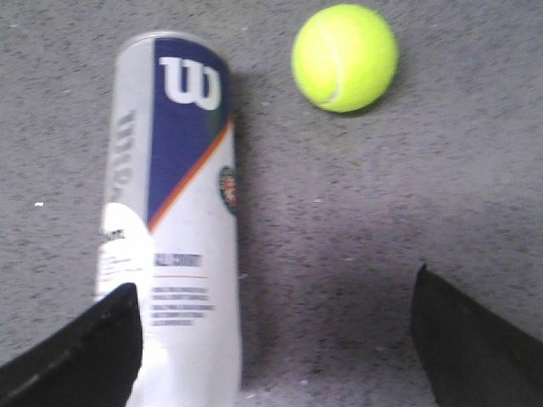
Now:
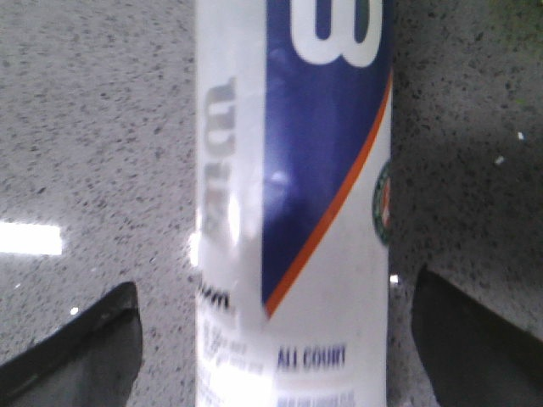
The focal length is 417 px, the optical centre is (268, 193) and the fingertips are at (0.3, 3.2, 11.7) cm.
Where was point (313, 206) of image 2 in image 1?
[178, 172]
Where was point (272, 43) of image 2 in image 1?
[155, 91]
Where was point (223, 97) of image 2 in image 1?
[127, 121]
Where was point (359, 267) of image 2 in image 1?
[210, 212]
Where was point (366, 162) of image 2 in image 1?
[211, 156]
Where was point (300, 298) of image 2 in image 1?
[171, 223]
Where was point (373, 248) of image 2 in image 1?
[219, 204]
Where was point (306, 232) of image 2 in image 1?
[174, 185]
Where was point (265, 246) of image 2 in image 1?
[150, 192]
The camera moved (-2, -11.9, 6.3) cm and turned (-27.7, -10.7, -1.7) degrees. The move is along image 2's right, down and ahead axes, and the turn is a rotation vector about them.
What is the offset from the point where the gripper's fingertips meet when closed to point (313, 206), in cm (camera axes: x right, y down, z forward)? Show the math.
In image 1: (178, 172)
Lens distortion: small
With the camera's turn undone = (178, 172) rotated by (27.7, 10.7, 1.7) degrees = (255, -53)
Disparity in y = -53 − 206 = -259 px
Pixels from centre = -53 − 193 = -246 px
Depth = (focal length × move down − pixels from centre × move ahead) ÷ disparity = (417 × (-11.9) − (-246) × 6.3) ÷ (-259) = (-4962.3 − (-1549.8)) ÷ (-259) = -3412.5 ÷ (-259) = 13.2 cm
Right of the camera = (x − centre x) × depth ÷ focal length = (313 − 268) × 13.2 ÷ 417 = 1.4 cm
Down from the camera = (y − centre y) × depth ÷ focal length = (206 − 193) × 13.2 ÷ 417 = 0.4 cm
Offset = (right, down, depth) − fingertips = (1.4, 0.4, 13.2) − (0.3, 3.2, 11.7) = (1.1, -2.8, 1.5) cm
Between the fingers? no
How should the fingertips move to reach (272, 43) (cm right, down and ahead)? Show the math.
In image 1: (155, 91)
Lens distortion: small
With the camera's turn undone = (155, 91) rotated by (27.7, 10.7, 1.7) degrees = (224, -169)
Disparity in y = -169 − 43 = -212 px
Pixels from centre = -169 − 193 = -362 px
Depth = (focal length × move down − pixels from centre × move ahead) ÷ disparity = (417 × (-11.9) − (-362) × 6.3) ÷ (-212) = (-4962.3 − (-2280.6)) ÷ (-212) = -2681.7 ÷ (-212) = 12.6 cm
Right of the camera = (x − centre x) × depth ÷ focal length = (272 − 268) × 12.6 ÷ 417 = 0.1 cm
Down from the camera = (y − centre y) × depth ÷ focal length = (43 − 193) × 12.6 ÷ 417 = -4.5 cm
Offset = (right, down, depth) − fingertips = (0.1, -4.5, 12.6) − (0.3, 3.2, 11.7) = (-0.2, -7.7, 0.9) cm
Between the fingers? no
